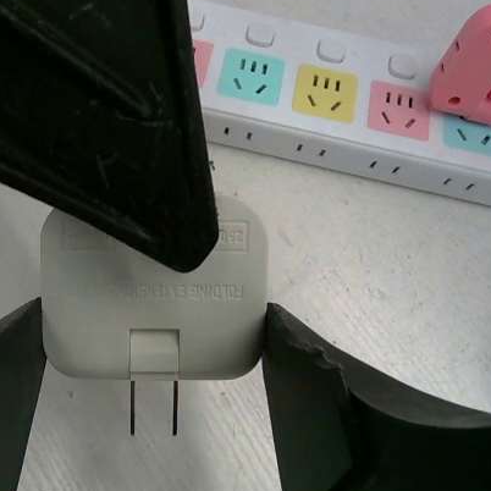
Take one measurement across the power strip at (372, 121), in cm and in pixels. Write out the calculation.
Actual size: about 8.1 cm
Endpoints: (360, 175), (391, 44)
Apparent size = sqrt((391 - 360)^2 + (175 - 44)^2) = 135 px
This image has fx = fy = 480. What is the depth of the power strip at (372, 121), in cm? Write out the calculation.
Distance = focal length * actual size / apparent size = 480 * 8.1 / 135 = 28.8 cm
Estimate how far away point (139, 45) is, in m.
0.084
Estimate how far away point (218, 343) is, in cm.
13.7
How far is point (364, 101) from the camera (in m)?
0.264
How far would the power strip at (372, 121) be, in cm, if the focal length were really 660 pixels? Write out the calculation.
Distance = focal length * actual size / apparent size = 660 * 8.1 / 135 = 39.6 cm
